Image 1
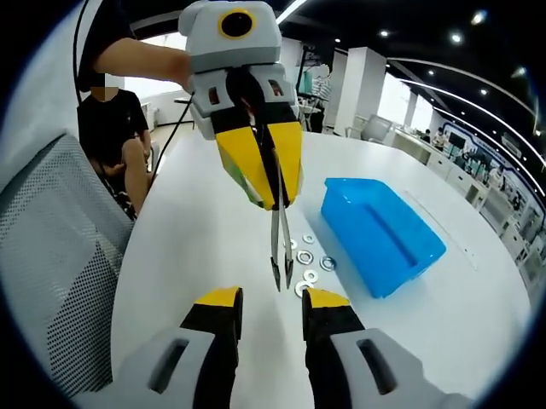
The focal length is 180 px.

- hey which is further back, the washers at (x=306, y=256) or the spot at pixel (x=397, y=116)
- the spot at pixel (x=397, y=116)
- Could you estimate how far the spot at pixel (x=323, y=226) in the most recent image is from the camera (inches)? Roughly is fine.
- 9 in
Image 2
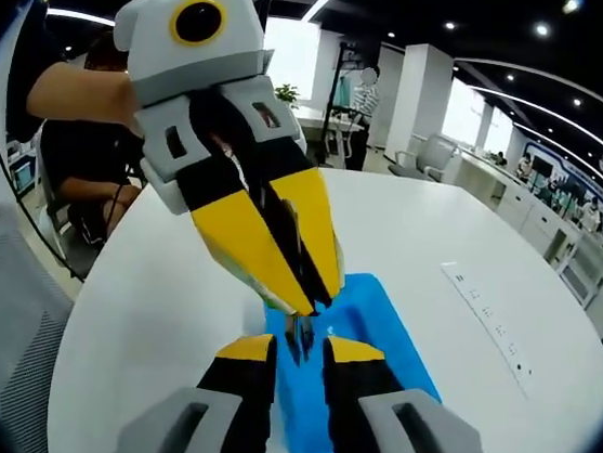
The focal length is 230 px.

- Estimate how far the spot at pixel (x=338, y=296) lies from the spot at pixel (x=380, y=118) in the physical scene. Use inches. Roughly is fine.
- 191 in
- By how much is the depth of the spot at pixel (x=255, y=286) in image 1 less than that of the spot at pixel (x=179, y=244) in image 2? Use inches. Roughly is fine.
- 6 in
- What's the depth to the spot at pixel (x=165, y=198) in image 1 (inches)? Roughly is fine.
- 10 in
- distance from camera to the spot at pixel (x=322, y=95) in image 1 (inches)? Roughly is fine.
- 84 in
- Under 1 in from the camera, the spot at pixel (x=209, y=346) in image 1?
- no
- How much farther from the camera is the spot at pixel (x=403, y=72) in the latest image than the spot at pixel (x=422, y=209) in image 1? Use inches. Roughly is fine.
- 118 in
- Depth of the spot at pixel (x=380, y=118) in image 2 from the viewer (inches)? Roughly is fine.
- 165 in
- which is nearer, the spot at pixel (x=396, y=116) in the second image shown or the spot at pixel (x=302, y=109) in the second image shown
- the spot at pixel (x=302, y=109) in the second image shown
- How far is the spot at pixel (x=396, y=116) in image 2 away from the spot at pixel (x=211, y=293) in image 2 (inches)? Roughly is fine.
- 180 in
